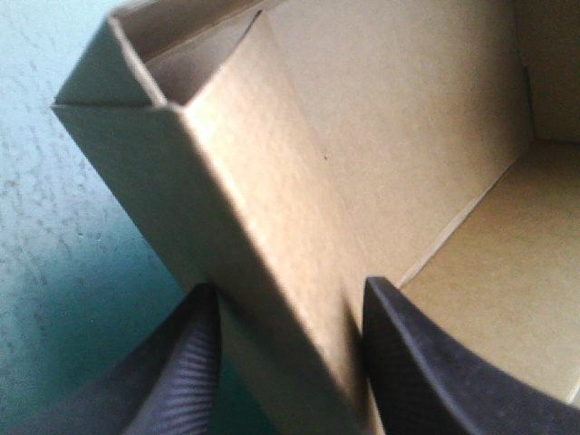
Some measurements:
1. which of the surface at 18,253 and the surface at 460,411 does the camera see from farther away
the surface at 18,253
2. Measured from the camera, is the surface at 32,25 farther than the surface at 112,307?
yep
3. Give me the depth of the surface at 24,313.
24.3cm
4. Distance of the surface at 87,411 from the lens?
6.5cm
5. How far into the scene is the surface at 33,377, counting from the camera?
23.4cm
